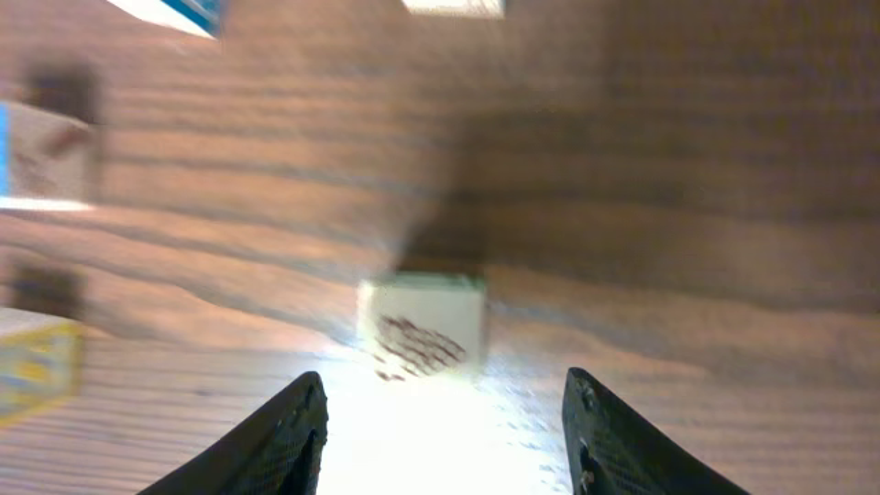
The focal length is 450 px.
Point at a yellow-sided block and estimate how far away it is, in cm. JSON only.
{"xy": [41, 337], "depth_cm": 14.6}
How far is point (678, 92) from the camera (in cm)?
13.1
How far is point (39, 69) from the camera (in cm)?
15.8
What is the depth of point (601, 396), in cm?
8.0
